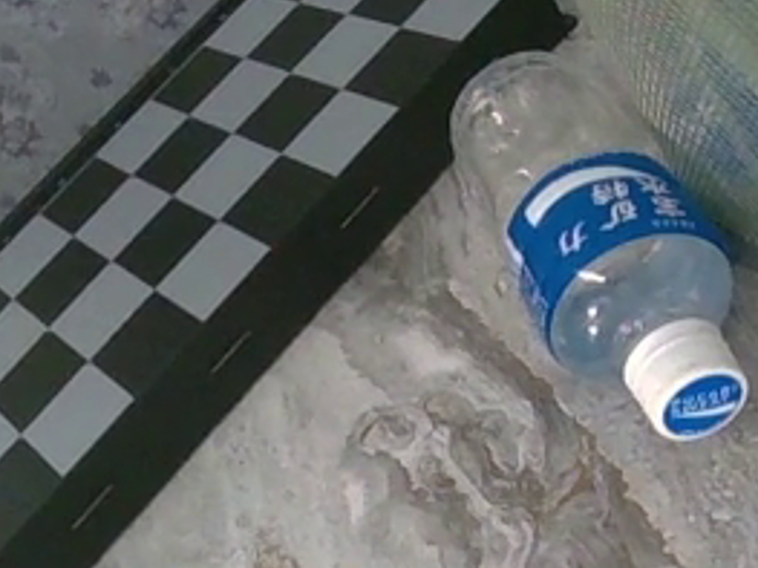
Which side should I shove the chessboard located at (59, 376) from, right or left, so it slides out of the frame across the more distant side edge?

Left

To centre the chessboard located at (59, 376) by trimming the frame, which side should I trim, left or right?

Right

